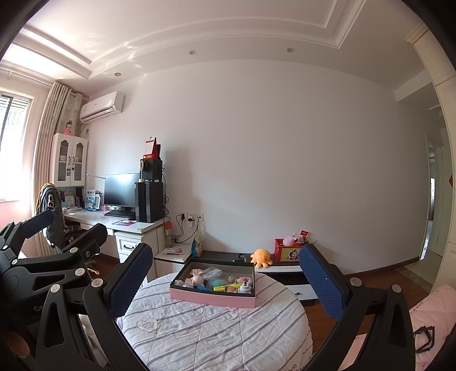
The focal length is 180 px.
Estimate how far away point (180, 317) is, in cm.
40.7
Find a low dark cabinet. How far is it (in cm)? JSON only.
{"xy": [228, 257], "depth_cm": 159.7}
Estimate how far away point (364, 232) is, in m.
1.52
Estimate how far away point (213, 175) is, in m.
1.72
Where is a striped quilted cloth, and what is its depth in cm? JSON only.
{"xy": [214, 328], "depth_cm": 37.5}
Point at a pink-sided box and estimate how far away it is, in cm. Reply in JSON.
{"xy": [212, 298], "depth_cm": 48.3}
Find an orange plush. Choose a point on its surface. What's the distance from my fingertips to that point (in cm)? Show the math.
Where the fingertips would meet: at (226, 244), depth ≈ 12.9 cm
Orange plush: at (261, 257), depth ≈ 138.9 cm
Ahead = object depth − fingertip depth = 138.9 − 12.9 = 126.0 cm
Right of the fingertips ≈ 30.4 cm
Down from the fingertips ≈ 48.5 cm
Total distance = √(ahead² + right² + down²) = √(126.0² + 30.4² + 48.5²) = 138.4 cm
